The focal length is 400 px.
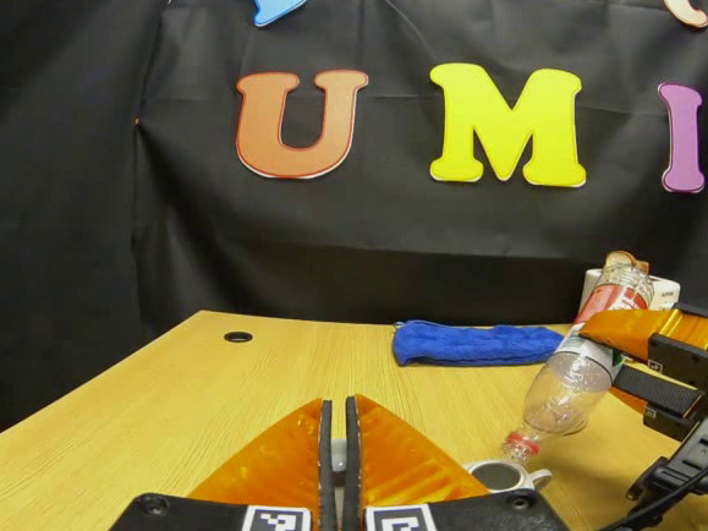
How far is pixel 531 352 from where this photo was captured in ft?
1.96

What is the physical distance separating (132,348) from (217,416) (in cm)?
61.5

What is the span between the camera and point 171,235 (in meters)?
0.89

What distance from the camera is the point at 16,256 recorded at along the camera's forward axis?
1.906ft

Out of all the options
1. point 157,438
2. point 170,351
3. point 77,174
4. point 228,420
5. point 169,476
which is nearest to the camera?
point 169,476

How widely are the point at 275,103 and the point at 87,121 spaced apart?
0.46 m

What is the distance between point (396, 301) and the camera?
2.648 feet

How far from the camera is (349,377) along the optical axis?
0.56 meters

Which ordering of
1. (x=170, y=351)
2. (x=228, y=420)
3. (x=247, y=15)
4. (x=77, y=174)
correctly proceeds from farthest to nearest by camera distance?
(x=247, y=15) > (x=77, y=174) > (x=170, y=351) > (x=228, y=420)

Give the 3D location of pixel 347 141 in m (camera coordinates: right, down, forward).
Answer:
(-0.012, -0.303, 0.803)

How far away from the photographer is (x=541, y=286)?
75.4cm

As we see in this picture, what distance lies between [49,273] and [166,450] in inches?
23.88

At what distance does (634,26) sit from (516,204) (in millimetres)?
689

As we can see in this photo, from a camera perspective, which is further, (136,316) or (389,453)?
(136,316)

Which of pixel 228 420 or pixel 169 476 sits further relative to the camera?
pixel 228 420

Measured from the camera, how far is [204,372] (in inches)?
20.56

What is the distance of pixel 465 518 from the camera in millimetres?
67

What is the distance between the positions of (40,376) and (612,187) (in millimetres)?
1343

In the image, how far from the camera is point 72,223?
70.3 cm

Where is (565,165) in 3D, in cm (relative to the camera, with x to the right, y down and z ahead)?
(45.1, -23.1, 71.6)

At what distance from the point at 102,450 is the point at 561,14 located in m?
1.25

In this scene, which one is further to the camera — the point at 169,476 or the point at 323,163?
the point at 323,163

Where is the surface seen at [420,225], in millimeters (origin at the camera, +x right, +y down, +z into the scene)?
(134, -90, 779)
